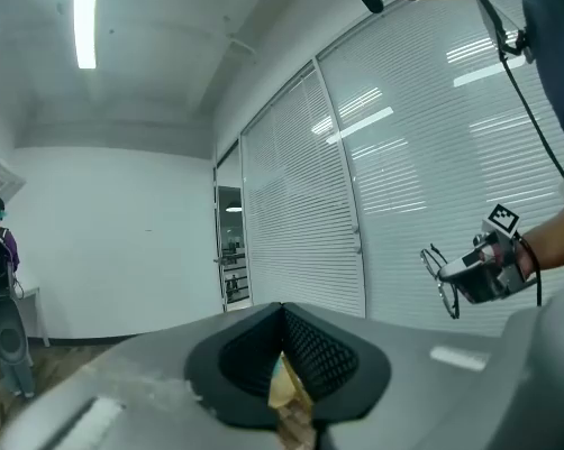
What's the camera's distance to the spot at pixel (203, 285) in centimeters?
221 centimeters
Which is further into the scene, the spot at pixel (280, 251) or the spot at pixel (319, 278)?
The spot at pixel (280, 251)
How far into the scene is the spot at pixel (164, 250), counting from the camera in centimeters?
193 centimeters
Is the spot at pixel (254, 182) or is the spot at pixel (299, 79) the farther one from the camera?
The spot at pixel (254, 182)
What distance separates the spot at pixel (334, 63) from the camera in centimeters?
78 centimeters
Tell me the distance between the spot at pixel (299, 79) and the spot at pixel (203, 285). Report lengths in centimeters.
260 centimeters
Give an estimate of the distance between the spot at pixel (164, 250) and the spot at pixel (319, 278). Report lengths in centimeters.
198 centimeters
